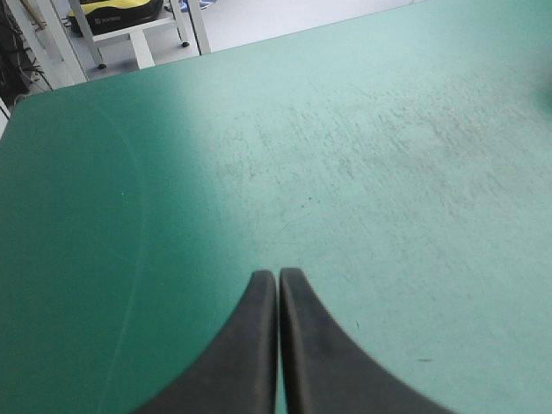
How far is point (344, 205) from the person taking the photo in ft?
1.42

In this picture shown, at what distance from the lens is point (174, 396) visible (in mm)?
65

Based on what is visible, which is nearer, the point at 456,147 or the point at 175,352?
the point at 175,352

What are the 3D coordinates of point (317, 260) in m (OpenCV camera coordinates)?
(0.037, 0.047, 0.388)

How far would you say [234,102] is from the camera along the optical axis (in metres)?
0.62

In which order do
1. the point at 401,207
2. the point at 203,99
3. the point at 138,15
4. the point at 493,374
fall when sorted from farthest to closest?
the point at 138,15 → the point at 203,99 → the point at 401,207 → the point at 493,374

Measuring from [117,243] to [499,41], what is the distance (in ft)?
1.96

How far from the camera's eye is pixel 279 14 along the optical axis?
3.00m

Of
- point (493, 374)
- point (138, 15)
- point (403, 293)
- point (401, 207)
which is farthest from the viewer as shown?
point (138, 15)

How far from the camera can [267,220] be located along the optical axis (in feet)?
1.42

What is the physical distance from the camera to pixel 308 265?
384 millimetres

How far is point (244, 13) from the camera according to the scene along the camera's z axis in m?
3.11

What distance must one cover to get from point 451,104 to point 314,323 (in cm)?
51.8

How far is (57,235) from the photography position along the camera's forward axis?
0.46m

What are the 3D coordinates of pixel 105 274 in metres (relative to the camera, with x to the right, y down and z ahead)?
(-0.159, 0.063, 0.410)

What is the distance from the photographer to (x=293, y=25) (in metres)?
2.84

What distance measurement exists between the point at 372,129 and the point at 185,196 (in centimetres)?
23.4

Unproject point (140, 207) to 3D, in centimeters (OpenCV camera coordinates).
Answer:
(-14.8, 0.0, 47.5)

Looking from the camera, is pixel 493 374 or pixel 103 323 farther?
pixel 103 323

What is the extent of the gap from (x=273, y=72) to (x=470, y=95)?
0.934 ft

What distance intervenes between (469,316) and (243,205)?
23.2cm

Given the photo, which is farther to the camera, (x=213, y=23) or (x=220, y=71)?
(x=213, y=23)

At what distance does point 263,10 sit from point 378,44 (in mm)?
2695
